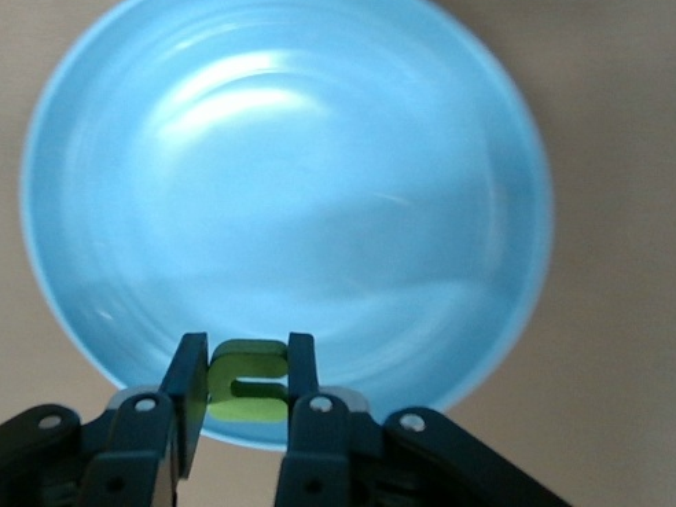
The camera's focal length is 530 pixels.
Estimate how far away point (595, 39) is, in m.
0.192
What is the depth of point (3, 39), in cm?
21.9
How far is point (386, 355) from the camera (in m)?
0.231
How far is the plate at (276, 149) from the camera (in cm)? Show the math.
True size ~ 19.4 cm
Edges: (26, 148), (551, 214)
Size in the image = sqrt((551 - 26)**2 + (214 - 148)**2) = 529 px
Depth = focal length * true size / size in the image = 530 * 19.4 / 529 = 19.4 cm
